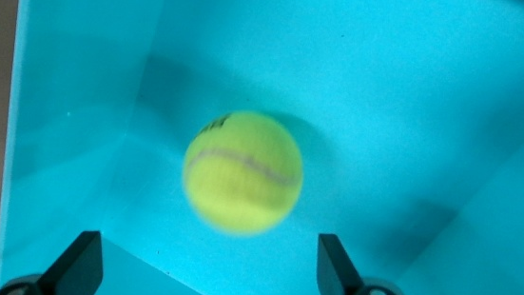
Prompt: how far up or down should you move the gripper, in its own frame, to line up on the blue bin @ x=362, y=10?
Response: up by 0.106 m

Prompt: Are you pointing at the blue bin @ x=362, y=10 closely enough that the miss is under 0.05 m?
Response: nope

